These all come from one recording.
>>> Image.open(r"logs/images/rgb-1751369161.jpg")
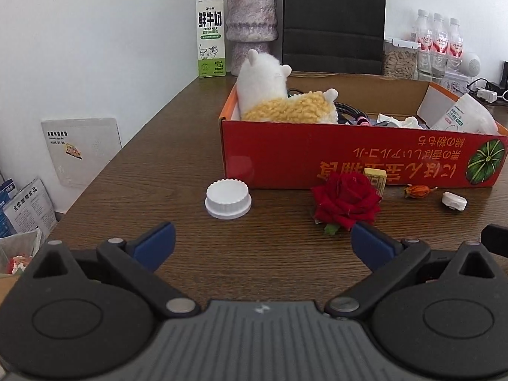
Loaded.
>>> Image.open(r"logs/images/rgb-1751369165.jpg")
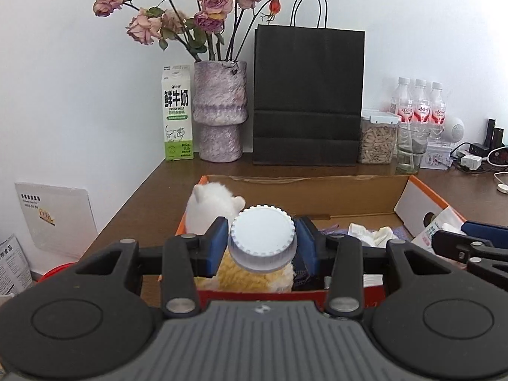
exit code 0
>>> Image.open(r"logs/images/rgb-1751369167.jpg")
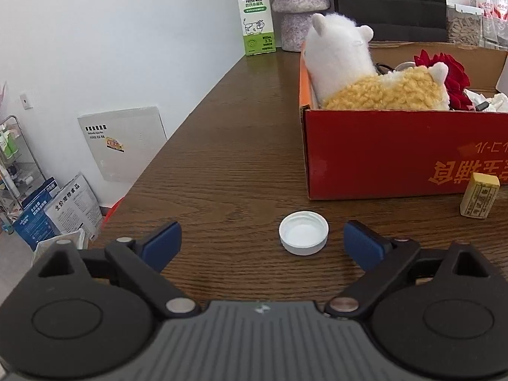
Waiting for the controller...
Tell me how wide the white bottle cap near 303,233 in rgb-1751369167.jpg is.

3.0 cm.

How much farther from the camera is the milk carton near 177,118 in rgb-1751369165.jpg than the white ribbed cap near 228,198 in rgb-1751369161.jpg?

42.0 cm.

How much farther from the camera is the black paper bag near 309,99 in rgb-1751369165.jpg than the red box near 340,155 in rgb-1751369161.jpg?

38.7 cm.

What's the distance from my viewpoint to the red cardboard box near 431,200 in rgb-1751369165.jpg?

34.5 cm.

